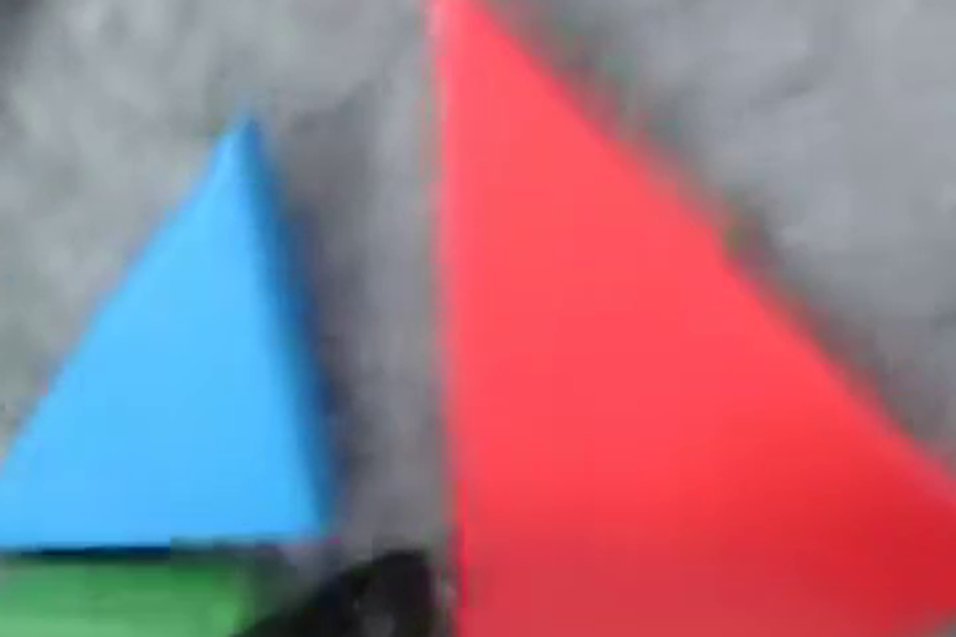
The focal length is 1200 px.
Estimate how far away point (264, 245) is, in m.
0.092
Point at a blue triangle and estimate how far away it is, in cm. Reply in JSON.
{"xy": [163, 436], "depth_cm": 9.8}
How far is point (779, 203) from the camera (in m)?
0.099
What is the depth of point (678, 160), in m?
0.098
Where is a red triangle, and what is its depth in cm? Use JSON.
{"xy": [654, 479], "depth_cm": 10.1}
